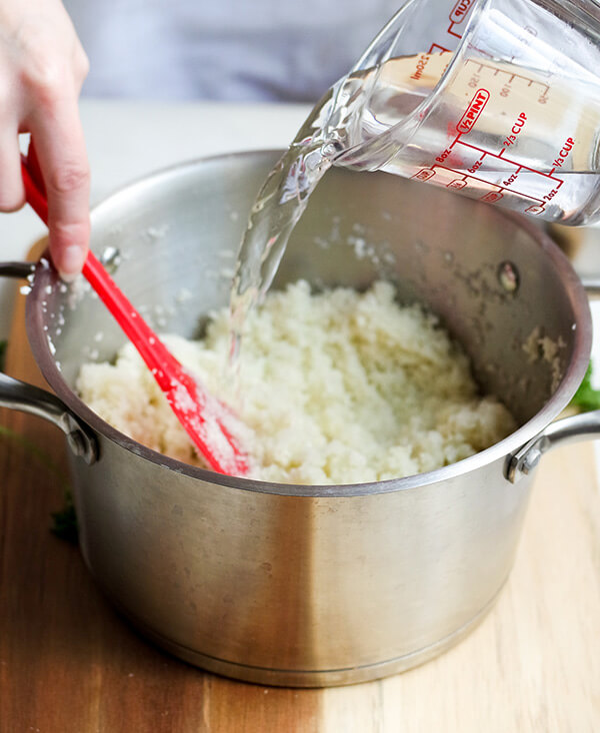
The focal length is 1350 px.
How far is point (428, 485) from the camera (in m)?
0.465
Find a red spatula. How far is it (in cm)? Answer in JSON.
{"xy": [156, 355], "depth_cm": 56.3}
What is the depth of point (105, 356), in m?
0.627
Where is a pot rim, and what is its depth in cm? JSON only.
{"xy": [314, 489], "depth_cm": 45.9}
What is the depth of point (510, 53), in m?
0.450
